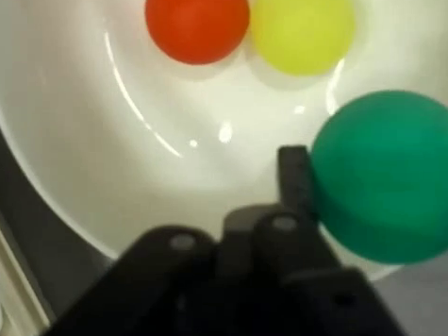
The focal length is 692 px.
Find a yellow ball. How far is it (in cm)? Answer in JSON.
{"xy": [302, 22], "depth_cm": 25.2}
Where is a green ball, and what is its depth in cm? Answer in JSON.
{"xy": [396, 174], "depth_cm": 15.1}
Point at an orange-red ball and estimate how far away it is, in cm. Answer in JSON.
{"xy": [197, 11], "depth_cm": 25.2}
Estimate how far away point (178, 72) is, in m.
0.288
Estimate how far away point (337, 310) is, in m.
0.095
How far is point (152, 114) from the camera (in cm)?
28.8
